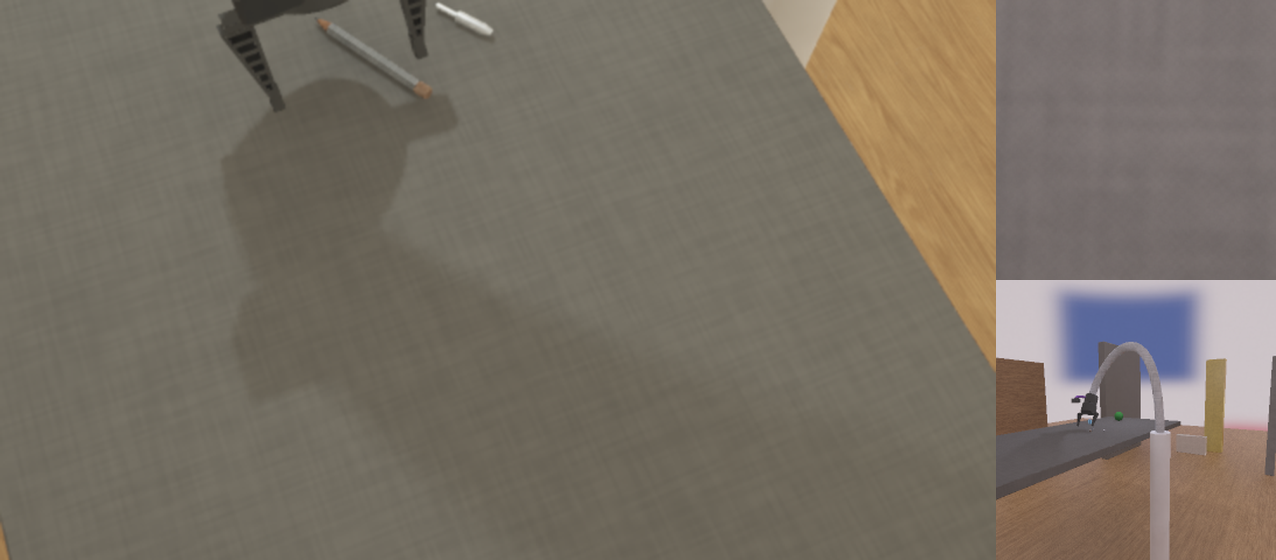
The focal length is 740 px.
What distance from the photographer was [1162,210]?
0.142m

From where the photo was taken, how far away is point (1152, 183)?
0.143 m

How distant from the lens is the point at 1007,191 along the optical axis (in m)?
0.149

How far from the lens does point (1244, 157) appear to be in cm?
13.9
